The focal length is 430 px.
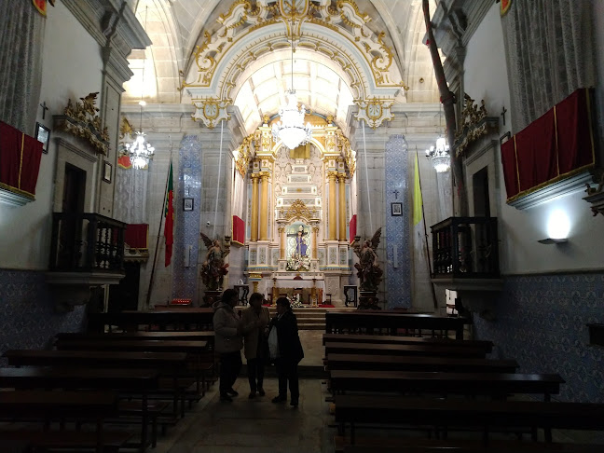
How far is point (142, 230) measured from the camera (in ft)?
41.1

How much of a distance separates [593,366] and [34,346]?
670 cm

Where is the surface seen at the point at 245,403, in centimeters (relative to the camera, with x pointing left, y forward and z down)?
(64, 483, 199)

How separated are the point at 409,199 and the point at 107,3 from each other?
8.92 meters

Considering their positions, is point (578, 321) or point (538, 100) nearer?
point (578, 321)

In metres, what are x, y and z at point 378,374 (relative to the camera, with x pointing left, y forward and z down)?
(-0.62, 3.44, 1.19)

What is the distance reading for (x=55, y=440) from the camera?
2723 mm

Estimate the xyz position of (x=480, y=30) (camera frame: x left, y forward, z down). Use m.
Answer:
(-2.99, 7.16, -3.29)

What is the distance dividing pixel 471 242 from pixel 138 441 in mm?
5385

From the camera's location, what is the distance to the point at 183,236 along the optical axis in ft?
41.4

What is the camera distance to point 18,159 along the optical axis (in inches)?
207

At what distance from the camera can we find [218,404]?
476cm

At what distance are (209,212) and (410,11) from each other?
828cm

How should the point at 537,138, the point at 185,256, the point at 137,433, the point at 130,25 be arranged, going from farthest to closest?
1. the point at 185,256
2. the point at 130,25
3. the point at 537,138
4. the point at 137,433

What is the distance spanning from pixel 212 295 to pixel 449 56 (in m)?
8.13

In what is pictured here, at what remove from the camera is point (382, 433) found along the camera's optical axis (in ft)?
12.5

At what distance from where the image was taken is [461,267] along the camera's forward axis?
727cm

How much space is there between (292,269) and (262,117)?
691 cm

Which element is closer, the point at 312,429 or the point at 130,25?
the point at 312,429

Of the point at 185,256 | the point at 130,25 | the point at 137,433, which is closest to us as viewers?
the point at 137,433

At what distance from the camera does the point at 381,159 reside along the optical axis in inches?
507

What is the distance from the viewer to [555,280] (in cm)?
476

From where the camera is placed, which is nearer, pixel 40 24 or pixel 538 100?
pixel 538 100
